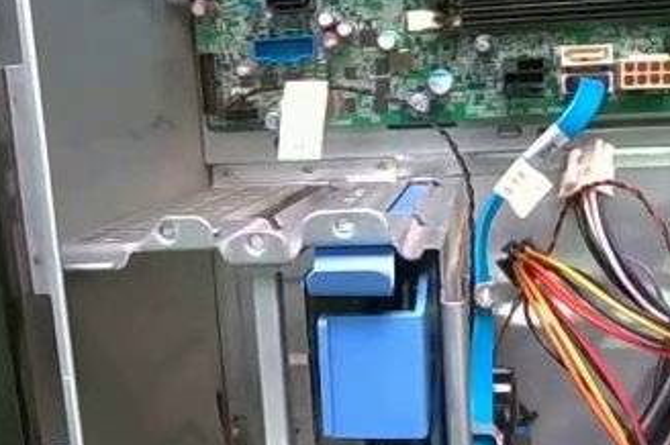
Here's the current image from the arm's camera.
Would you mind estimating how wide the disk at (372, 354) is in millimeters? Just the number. 22
